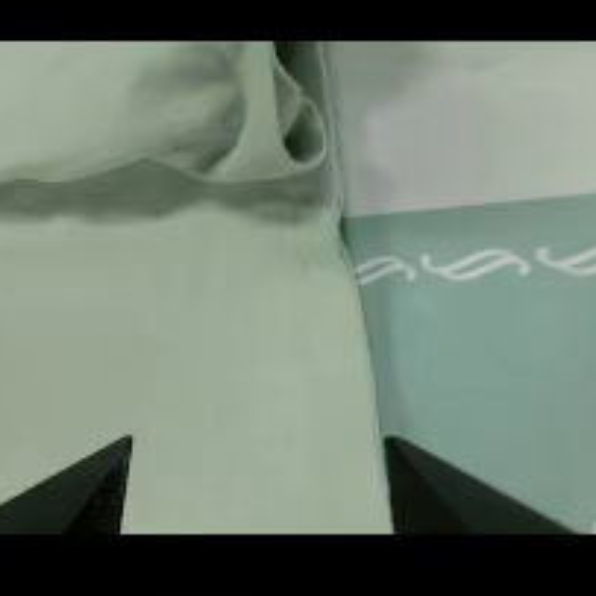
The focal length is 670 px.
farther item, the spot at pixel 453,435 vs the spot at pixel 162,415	the spot at pixel 162,415
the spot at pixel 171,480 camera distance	30 cm
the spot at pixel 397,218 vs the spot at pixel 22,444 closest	the spot at pixel 397,218
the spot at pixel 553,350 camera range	22 cm
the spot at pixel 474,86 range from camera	21 cm
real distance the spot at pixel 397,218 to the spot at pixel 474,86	5 cm
